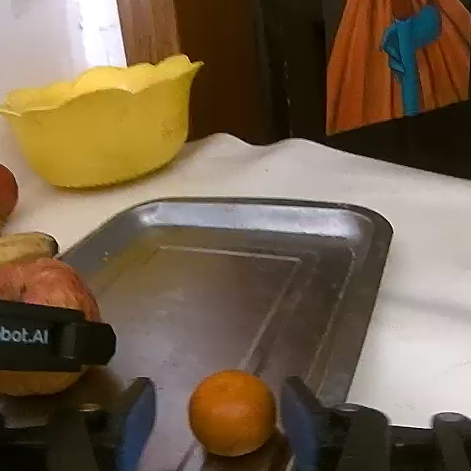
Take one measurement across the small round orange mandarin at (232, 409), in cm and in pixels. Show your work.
Actual size ≈ 3.3 cm
Endpoints: (232, 369), (232, 457)
Apparent size = 457 - 369 = 88 px
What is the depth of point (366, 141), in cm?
87.2
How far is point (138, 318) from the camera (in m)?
0.25
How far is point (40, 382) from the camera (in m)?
0.19
